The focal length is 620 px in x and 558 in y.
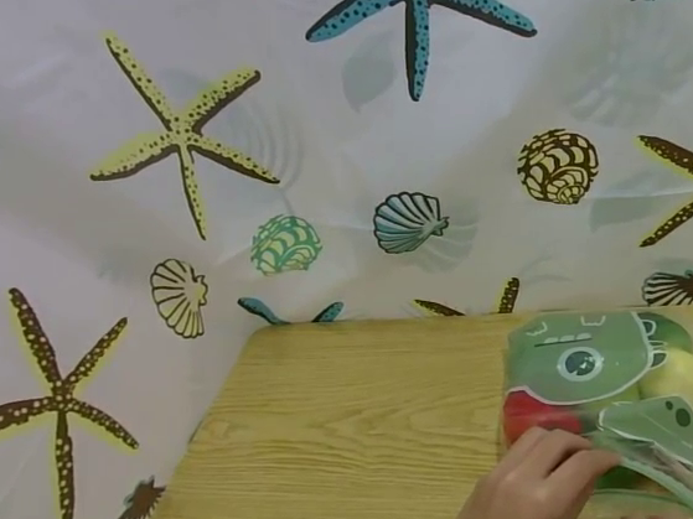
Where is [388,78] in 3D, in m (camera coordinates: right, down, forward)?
(0.039, -0.186, 0.580)

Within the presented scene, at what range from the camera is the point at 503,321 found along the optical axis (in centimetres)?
75.0

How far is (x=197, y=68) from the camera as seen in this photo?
24.66 inches

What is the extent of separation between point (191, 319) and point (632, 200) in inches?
20.22

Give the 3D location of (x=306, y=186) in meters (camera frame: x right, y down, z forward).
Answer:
(-0.041, -0.089, 0.706)

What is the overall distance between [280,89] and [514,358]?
1.248 feet

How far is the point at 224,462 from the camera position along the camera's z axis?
0.712 m

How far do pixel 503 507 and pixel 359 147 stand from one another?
1.353ft

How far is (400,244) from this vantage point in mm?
696

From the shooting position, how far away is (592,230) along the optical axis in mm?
647

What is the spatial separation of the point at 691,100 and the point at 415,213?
29.9 cm

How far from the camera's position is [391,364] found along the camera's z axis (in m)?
0.757

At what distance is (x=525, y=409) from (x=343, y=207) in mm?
314

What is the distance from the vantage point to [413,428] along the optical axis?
2.196 ft

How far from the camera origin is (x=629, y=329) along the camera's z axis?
1.939ft

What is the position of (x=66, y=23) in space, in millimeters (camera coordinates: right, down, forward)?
(-211, -204, 541)

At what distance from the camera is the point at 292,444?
0.698m

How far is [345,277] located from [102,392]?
0.939 ft
